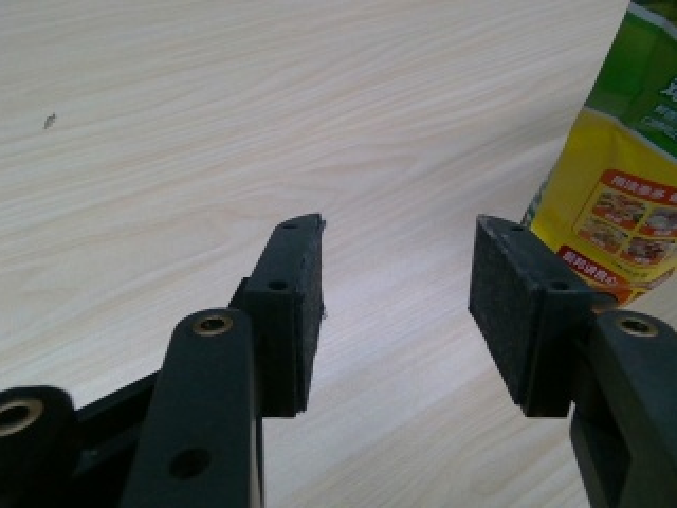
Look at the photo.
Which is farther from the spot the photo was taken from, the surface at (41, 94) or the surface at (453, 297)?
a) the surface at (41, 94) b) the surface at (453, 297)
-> a
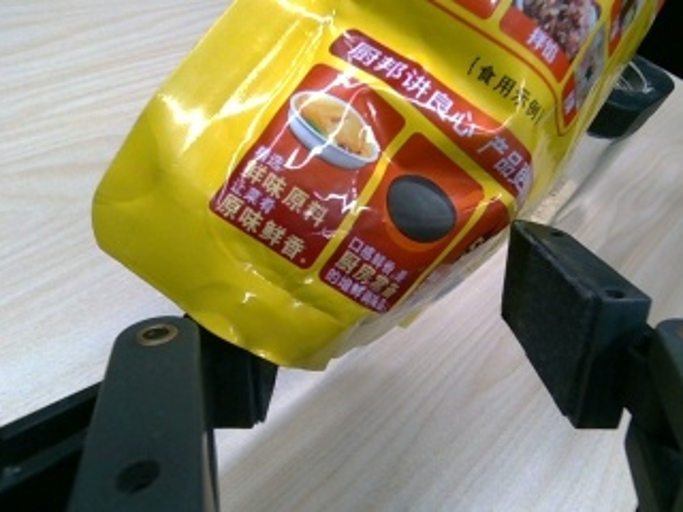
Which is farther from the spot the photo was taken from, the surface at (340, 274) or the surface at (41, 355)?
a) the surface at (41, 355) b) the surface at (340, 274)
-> a
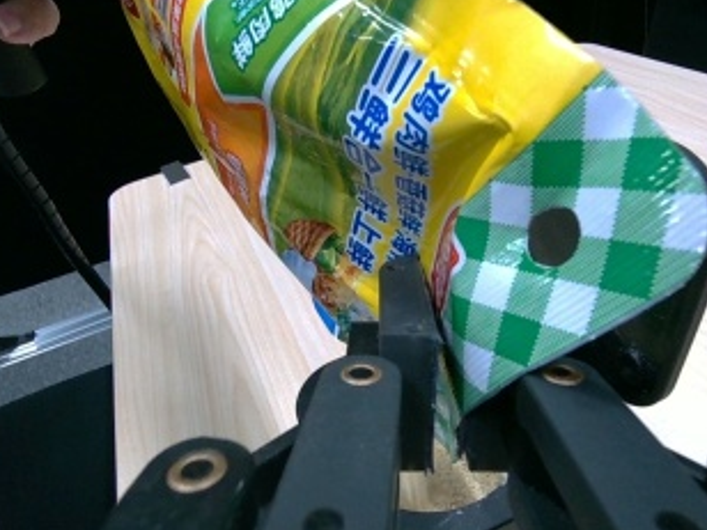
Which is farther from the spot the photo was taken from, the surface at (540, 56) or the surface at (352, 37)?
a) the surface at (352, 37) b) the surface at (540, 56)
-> a
